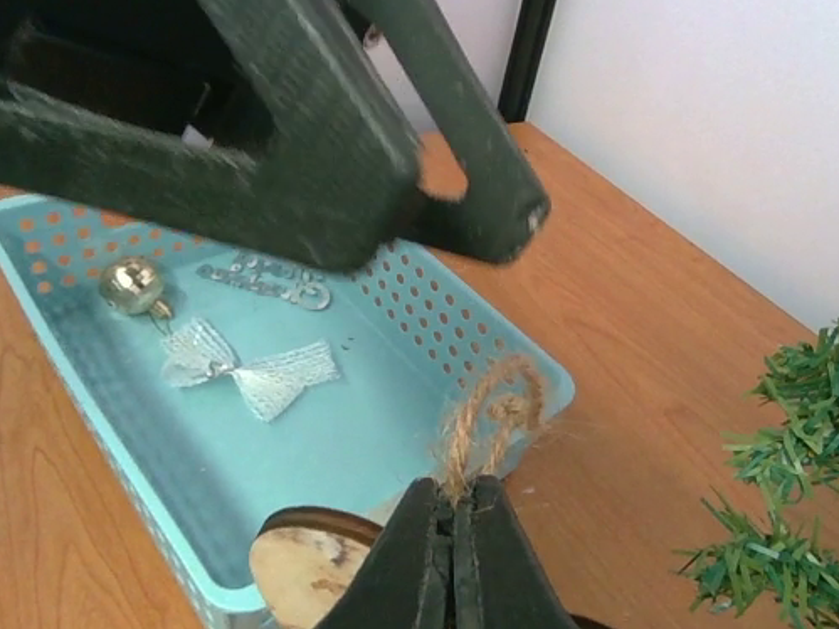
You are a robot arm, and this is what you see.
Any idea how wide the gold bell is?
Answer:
3.9 cm wide.
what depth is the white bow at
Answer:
Maybe 40.9 cm.
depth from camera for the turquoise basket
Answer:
I'd estimate 36.0 cm.
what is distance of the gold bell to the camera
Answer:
42.5 cm.
